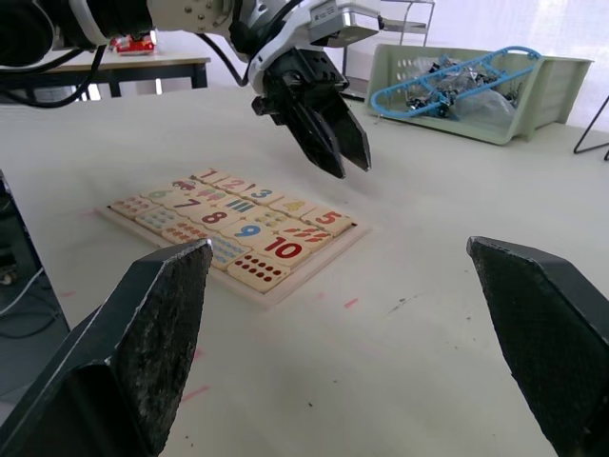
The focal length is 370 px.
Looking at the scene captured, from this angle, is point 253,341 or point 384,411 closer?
point 384,411

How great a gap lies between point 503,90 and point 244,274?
62.1 centimetres

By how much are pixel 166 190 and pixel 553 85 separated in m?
0.563

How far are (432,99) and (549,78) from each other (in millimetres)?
163

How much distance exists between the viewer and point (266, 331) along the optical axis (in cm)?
20.5

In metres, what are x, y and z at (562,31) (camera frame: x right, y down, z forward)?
(0.474, -0.355, 0.667)

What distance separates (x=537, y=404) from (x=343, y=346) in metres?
0.129

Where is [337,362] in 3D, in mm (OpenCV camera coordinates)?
(17, 69, 188)

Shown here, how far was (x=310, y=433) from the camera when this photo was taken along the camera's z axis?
0.154 meters

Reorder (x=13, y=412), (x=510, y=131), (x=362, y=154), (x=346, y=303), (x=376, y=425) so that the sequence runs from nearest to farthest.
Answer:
(x=13, y=412), (x=376, y=425), (x=346, y=303), (x=362, y=154), (x=510, y=131)

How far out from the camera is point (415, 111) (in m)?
0.567

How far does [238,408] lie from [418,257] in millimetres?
165

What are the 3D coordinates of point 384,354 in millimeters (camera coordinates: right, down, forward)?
(42, 67, 192)

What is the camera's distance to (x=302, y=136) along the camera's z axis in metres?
0.311

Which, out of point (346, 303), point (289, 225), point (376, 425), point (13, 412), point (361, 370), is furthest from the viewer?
point (289, 225)

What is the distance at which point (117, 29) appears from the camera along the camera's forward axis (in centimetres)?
29.2

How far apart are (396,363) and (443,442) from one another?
0.140ft

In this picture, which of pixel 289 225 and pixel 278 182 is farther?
pixel 278 182

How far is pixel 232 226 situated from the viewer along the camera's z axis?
293 mm

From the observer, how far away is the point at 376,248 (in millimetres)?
279

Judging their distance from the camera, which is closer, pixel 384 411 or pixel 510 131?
pixel 384 411

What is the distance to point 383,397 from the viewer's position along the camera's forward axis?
17.0 centimetres

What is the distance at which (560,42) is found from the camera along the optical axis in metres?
0.672
